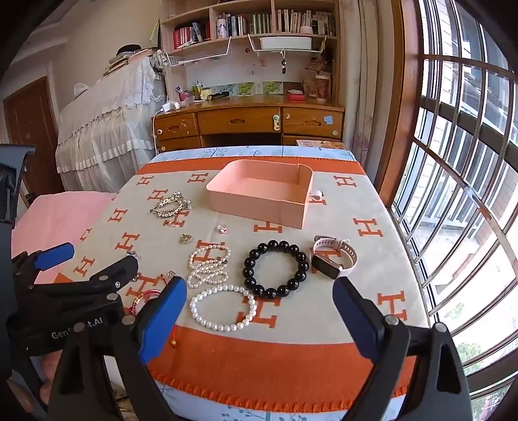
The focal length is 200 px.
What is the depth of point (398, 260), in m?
0.249
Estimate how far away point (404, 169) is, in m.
0.709
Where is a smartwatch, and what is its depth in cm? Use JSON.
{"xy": [322, 263], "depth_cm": 24.2}
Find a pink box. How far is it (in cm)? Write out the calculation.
Pixel: (263, 190)
Edge pixels: (213, 178), (308, 198)
Apparent size = √((308 - 213)² + (198 - 178)²) = 97 px
True size ≈ 18.4 cm
Depth = focal length × true size / apparent size = 200 × 18.4 / 97 = 37.9 cm
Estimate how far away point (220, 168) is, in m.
0.485
